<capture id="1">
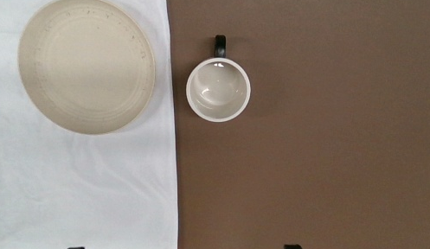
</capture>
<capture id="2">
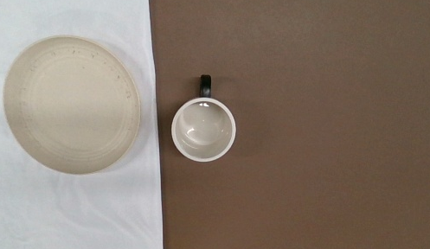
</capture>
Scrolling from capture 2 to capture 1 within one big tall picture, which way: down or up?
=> down
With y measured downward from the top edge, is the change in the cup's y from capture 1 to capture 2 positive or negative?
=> positive
